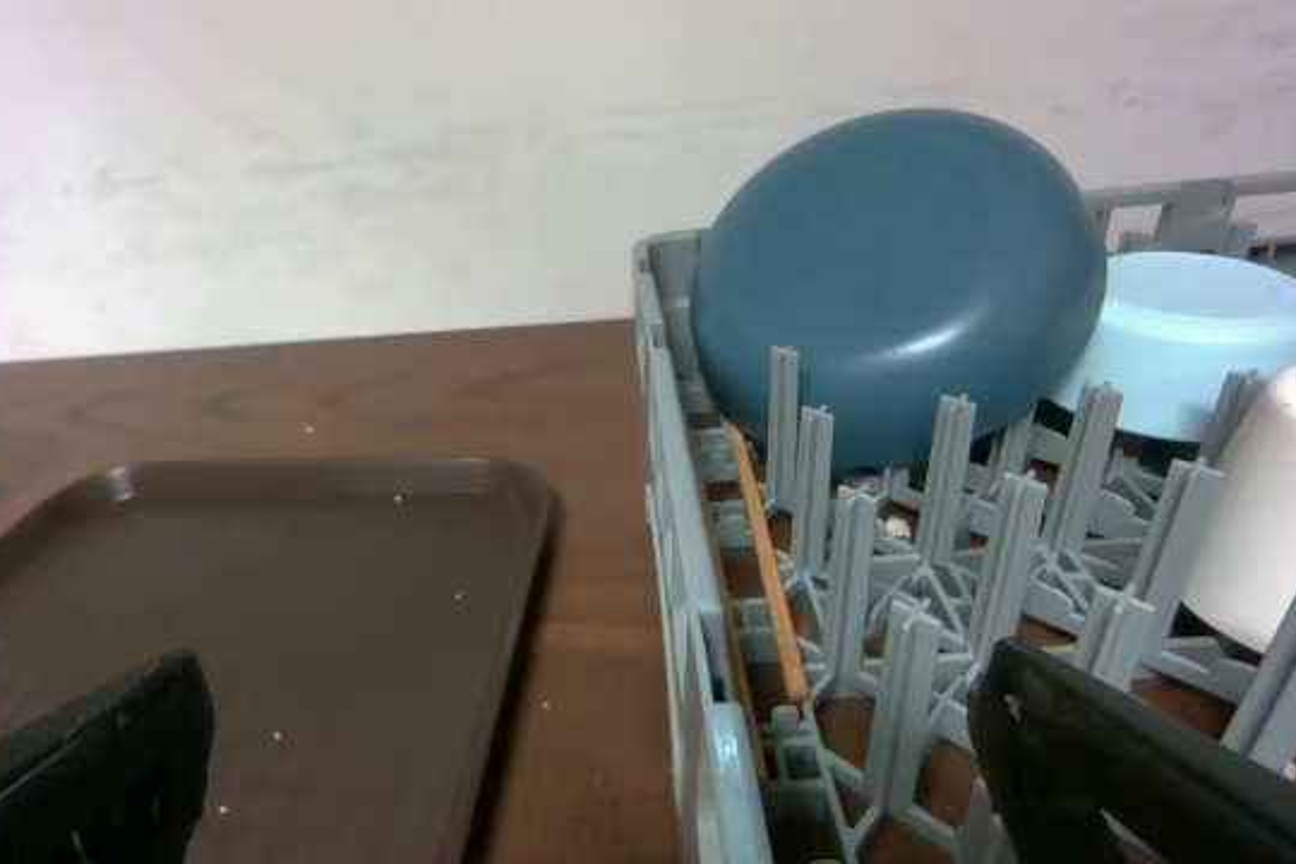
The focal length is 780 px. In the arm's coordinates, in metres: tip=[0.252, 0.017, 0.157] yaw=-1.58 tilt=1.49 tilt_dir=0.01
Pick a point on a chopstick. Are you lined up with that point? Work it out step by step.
Chopstick: at (762, 558)
Going straight down, the gripper lands: below the picture
Error right in the picture ~ 0.057 m
Error up in the picture ~ 0.198 m
Picture right, in the arm's axes = (cos(yaw), sin(yaw)) = (cos(-1.58), sin(-1.58)) = (-0.009, -1.000)
Picture up, in the arm's axes = (-sin(yaw), cos(yaw)) = (1.000, -0.009)
Move = error right * picture right + error up * picture up = 0.057 * (-0.009, -1.000) + 0.198 * (1.000, -0.009) = (0.197, -0.059) m
Target = tip + move = (0.252, 0.017) + (0.197, -0.059) = (0.449, -0.042) m
Length of the move = sqrt(0.197**2 + (-0.059)**2) = 0.206 m
Lined up (within 0.02 m)? 0.206 >= 0.02, so no
